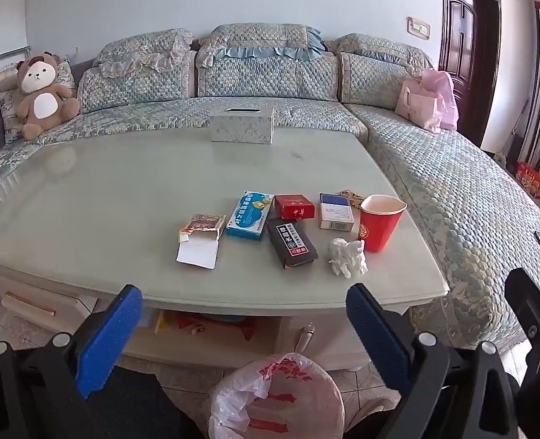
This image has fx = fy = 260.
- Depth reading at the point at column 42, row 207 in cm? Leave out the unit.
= 45.8
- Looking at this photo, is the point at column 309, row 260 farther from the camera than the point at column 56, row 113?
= No
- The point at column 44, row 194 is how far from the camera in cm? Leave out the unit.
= 50.4
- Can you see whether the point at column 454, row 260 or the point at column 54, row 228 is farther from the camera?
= point at column 454, row 260
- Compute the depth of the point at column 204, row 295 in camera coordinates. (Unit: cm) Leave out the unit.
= 33.6
